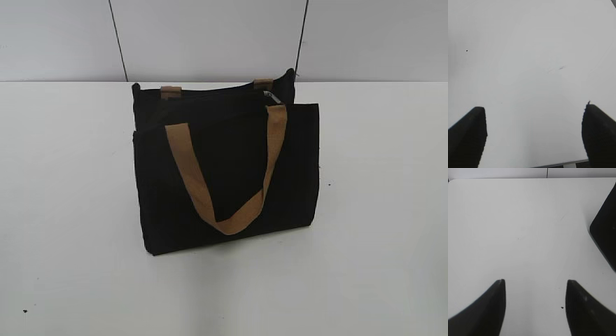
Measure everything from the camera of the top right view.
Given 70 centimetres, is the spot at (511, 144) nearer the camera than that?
Yes.
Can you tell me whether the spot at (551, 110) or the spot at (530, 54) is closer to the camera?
The nearer one is the spot at (551, 110).
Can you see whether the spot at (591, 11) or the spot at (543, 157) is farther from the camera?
The spot at (591, 11) is more distant.
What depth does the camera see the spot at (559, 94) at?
Roughly 36.4 centimetres.
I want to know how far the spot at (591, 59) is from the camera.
Around 40.2 centimetres.
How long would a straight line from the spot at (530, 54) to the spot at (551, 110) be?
roughly 13.8 centimetres
